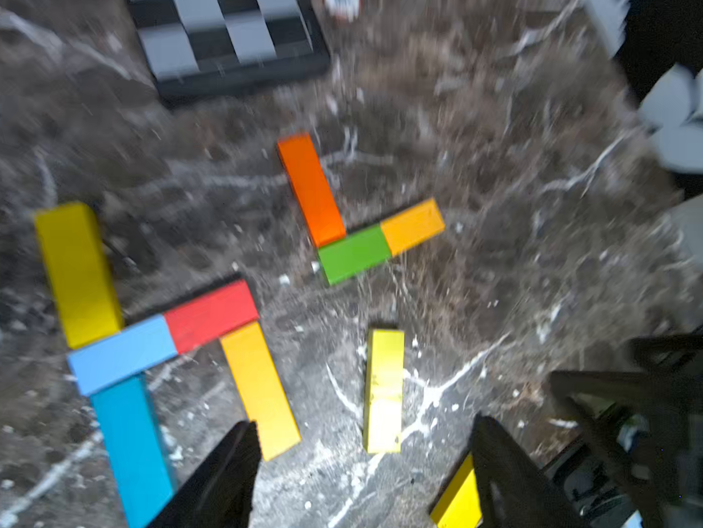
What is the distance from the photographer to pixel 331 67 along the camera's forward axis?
31.5 centimetres

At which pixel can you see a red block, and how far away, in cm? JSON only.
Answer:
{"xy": [210, 316], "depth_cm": 25.4}

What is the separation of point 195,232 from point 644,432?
0.993 feet

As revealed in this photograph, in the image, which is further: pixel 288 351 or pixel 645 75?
pixel 645 75

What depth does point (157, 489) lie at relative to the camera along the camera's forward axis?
0.777ft

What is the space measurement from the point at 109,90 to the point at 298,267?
0.199 m

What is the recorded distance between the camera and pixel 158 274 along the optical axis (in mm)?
262

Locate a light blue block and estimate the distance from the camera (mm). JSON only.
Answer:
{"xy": [121, 352], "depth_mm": 238}

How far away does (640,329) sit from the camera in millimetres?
378

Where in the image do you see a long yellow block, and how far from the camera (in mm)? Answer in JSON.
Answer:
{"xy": [77, 276], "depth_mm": 236}

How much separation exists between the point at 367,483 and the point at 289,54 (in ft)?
1.113

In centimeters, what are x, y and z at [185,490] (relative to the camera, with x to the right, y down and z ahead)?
(-3.4, 4.3, 7.2)

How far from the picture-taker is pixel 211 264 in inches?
10.70

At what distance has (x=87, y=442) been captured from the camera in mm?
242

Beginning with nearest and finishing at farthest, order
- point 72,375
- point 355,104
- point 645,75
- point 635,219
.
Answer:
point 72,375 → point 355,104 → point 635,219 → point 645,75

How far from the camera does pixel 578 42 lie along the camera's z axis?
0.402 meters

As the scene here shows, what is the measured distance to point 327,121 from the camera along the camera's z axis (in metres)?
0.309

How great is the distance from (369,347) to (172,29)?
28.4 cm

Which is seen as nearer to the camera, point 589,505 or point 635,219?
point 589,505

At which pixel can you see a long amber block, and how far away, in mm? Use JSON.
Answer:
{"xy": [260, 389], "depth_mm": 258}

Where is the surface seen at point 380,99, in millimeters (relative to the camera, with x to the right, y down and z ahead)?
(28, -154, 324)
